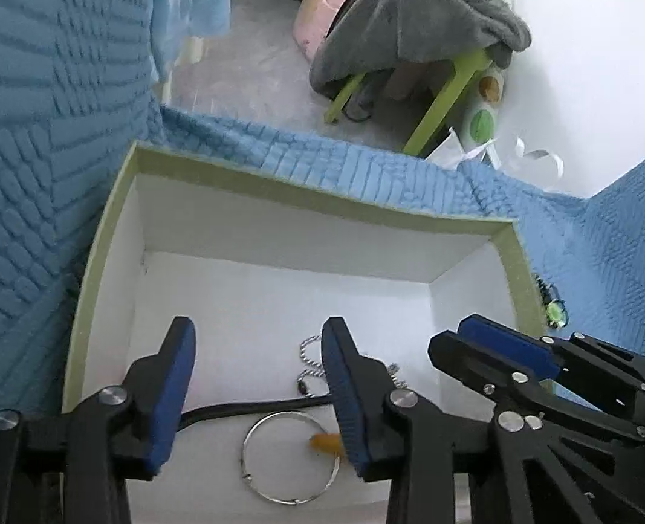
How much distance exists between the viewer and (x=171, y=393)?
0.084 m

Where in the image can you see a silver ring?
(291,457)

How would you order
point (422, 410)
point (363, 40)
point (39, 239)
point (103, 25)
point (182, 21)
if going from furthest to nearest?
point (363, 40)
point (182, 21)
point (103, 25)
point (39, 239)
point (422, 410)

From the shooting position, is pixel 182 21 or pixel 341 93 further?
pixel 341 93

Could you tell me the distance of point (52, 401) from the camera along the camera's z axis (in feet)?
0.344

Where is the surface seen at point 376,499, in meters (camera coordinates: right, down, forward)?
(0.046, 0.168, 0.224)

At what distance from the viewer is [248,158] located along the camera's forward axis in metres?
0.304

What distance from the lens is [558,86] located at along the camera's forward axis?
70.7 centimetres

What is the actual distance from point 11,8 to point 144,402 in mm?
114

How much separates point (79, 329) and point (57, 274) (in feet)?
0.080

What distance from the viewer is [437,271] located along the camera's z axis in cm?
29.1

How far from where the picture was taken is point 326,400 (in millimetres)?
242

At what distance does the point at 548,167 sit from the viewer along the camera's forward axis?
0.634m

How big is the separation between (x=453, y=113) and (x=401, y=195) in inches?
30.76

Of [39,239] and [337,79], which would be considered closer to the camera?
[39,239]

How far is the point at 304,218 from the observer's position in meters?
0.204

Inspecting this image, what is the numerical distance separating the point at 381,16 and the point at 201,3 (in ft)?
1.437

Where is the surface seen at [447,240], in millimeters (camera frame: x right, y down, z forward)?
(82, -13, 234)
